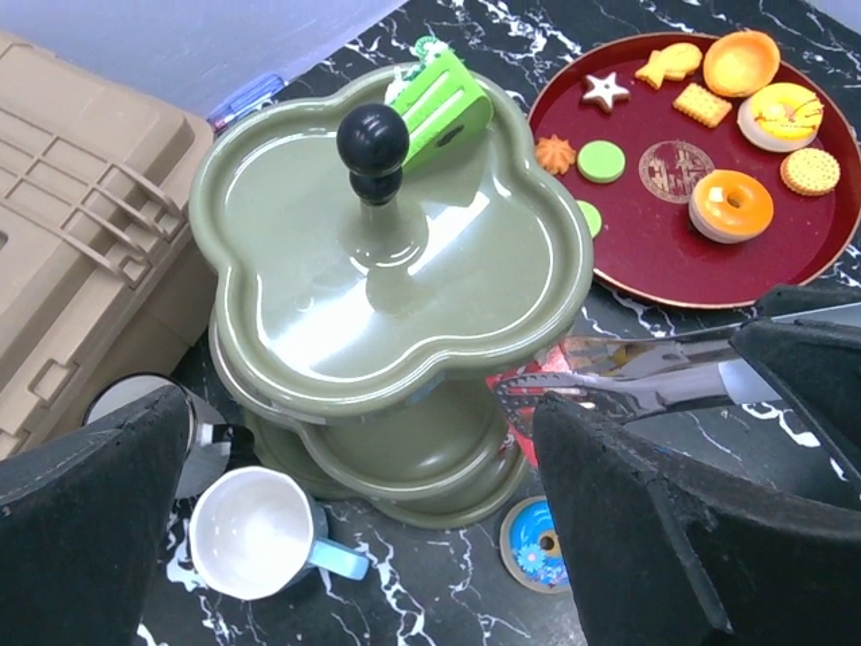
- To crop away whatever lies beyond the white mug at (257,528), on the side opposite the orange donut at (732,205), which edge of the image would you trim, right or left?
(A) left (B) right
- A
- In normalised coordinates running from -1 at the left edge to +1 at the right edge, is the white mug at (257,528)'s horizontal coordinate negative or positive?
(A) negative (B) positive
- A
- Would the orange donut at (732,205) be right of centre in a horizontally flipped copy of this image?
(A) yes (B) no
- B
